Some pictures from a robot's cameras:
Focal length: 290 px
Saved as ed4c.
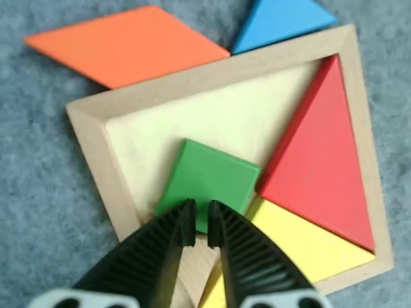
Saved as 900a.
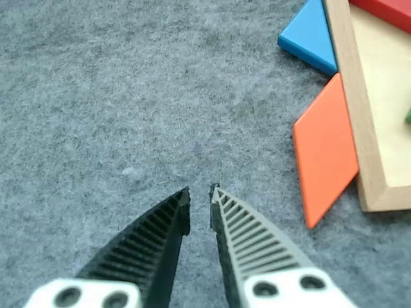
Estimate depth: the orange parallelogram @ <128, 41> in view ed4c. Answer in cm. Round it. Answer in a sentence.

The distance from the camera to the orange parallelogram @ <128, 41> in view ed4c is 11cm.

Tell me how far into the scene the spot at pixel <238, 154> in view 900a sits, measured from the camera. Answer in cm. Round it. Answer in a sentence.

Measured from the camera, the spot at pixel <238, 154> in view 900a is 15cm away.

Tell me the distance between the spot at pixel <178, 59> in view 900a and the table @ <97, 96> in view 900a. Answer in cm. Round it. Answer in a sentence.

Going straight from the spot at pixel <178, 59> in view 900a to the table @ <97, 96> in view 900a covers 5cm.

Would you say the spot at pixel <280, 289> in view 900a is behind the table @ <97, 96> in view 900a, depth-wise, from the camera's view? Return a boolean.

false

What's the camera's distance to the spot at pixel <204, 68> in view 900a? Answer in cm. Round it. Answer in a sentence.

The camera is separated from the spot at pixel <204, 68> in view 900a by 16cm.

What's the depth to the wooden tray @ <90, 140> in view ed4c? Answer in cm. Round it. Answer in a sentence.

The wooden tray @ <90, 140> in view ed4c is at a depth of 11cm.

